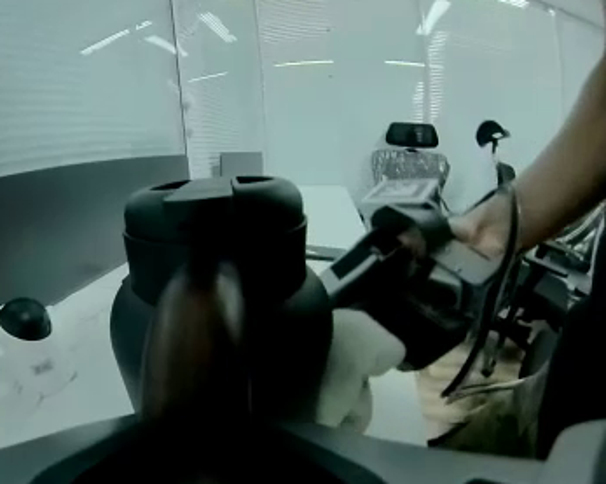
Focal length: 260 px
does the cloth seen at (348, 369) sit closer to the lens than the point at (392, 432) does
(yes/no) yes
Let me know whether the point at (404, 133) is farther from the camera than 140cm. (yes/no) yes
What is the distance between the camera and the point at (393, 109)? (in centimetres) The depth is 208.6cm.
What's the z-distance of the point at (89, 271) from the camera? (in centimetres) Roughly 41.9cm from the viewpoint.
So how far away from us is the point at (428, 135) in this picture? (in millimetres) Its depth is about 2160mm.
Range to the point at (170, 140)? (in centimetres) 76.5cm from the camera.
